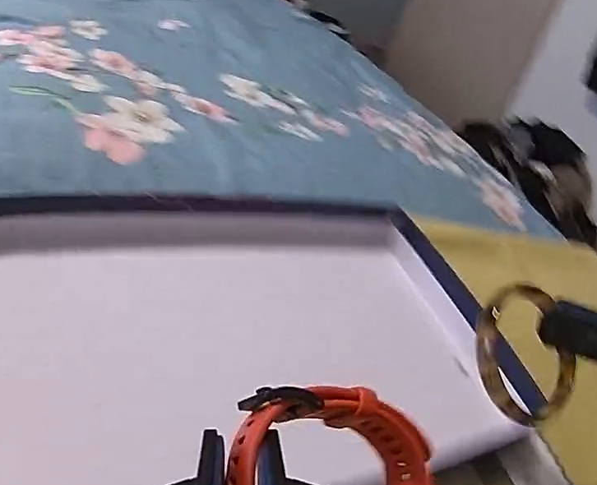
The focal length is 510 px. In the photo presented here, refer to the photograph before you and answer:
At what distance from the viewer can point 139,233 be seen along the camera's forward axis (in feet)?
0.986

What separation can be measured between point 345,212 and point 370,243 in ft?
0.115

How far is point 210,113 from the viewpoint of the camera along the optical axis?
68.3 centimetres

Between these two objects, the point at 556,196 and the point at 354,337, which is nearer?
the point at 354,337

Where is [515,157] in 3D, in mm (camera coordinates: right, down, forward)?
(758, -314, 1645)

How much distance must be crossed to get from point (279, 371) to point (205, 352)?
40mm

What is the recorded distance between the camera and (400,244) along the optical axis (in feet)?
1.226

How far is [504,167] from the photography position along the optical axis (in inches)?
65.28

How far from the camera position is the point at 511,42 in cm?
194.2

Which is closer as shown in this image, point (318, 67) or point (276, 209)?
point (276, 209)

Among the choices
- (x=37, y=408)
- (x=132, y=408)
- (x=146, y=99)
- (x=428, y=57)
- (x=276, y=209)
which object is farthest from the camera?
(x=428, y=57)

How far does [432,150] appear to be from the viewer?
0.927 metres

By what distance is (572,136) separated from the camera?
170.5 cm

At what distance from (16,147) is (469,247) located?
437 millimetres

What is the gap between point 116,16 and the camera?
94.4 centimetres

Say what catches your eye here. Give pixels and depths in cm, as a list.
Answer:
- white tray [151,330]: 24.8 cm

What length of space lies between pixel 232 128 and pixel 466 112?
1.816m

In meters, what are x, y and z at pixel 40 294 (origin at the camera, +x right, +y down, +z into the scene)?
(-0.134, 0.024, 0.239)
